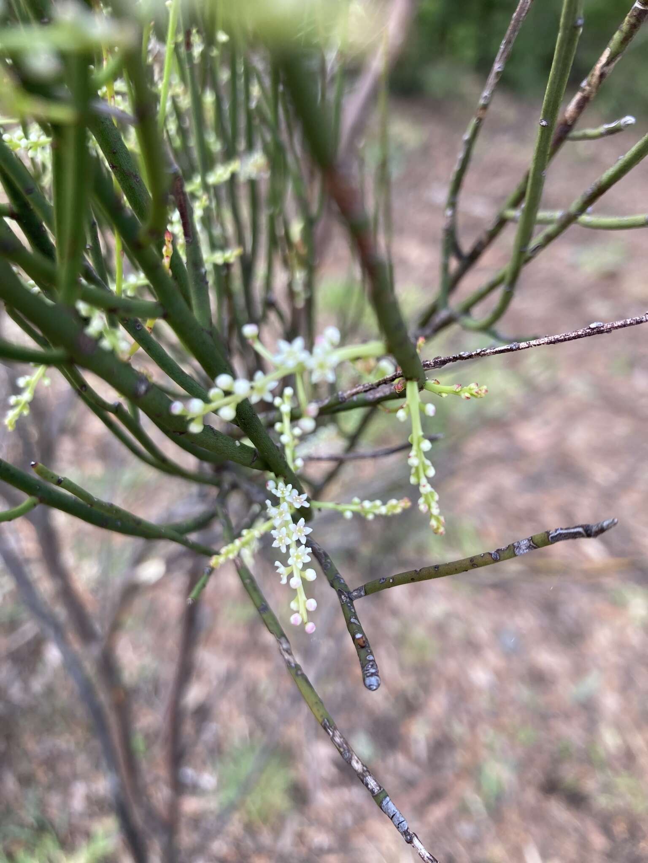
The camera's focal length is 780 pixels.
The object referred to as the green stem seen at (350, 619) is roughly 1.2 inches long.
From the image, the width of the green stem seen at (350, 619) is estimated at 0.1 inches.
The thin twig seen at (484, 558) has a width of 0.1 inches.
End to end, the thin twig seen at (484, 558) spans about 2.1 inches.
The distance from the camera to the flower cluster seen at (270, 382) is 4.9 inches.
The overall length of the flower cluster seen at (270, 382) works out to 1.3 inches.
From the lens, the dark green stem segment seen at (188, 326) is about 5.5 inches away.
